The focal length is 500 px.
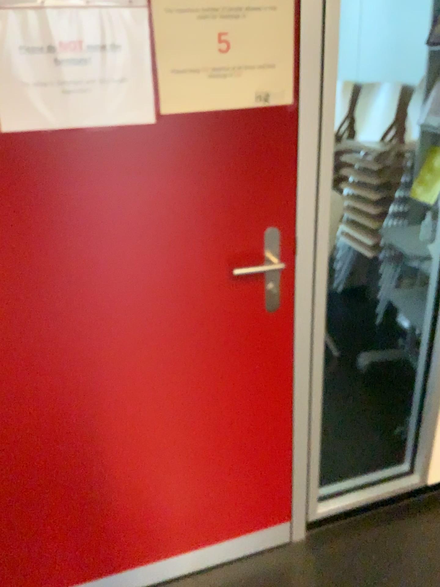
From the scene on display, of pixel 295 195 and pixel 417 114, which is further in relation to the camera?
pixel 417 114

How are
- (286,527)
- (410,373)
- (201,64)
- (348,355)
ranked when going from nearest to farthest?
(201,64)
(286,527)
(410,373)
(348,355)

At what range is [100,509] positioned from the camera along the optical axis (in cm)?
140

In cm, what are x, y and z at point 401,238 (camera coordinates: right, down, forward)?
(97, -26, 265)

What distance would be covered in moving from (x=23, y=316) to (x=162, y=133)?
51 cm

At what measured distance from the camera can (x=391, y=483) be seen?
5.82 ft

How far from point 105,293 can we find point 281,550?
111 cm

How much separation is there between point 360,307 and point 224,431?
2.00 metres

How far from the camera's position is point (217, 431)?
142 cm

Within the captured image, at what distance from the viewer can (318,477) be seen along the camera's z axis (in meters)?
1.95

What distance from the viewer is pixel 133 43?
969 millimetres

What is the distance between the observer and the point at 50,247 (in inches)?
42.4

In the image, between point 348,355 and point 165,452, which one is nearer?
point 165,452

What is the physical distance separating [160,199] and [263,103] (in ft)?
1.02

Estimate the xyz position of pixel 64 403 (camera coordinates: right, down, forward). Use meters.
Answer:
(-0.38, 0.29, 1.23)

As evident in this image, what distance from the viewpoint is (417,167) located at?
264 centimetres

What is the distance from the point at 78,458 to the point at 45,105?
876 mm

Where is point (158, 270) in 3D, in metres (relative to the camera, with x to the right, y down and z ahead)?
(-0.14, -0.04, 1.17)

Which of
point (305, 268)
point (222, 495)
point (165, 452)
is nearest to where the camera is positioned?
point (305, 268)

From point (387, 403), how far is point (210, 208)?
1.62m

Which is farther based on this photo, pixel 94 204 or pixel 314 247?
pixel 314 247

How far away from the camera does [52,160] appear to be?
1.01 meters

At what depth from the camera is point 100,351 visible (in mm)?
1209
